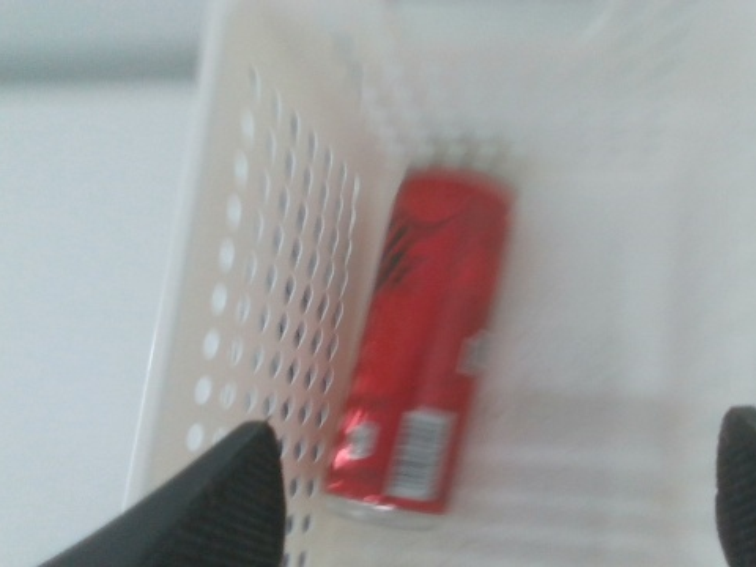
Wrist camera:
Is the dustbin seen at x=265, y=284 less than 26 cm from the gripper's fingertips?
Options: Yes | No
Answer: Yes
